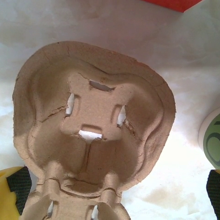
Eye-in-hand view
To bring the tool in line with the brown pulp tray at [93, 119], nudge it left.
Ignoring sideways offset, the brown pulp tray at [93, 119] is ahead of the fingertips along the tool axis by 76 millimetres.
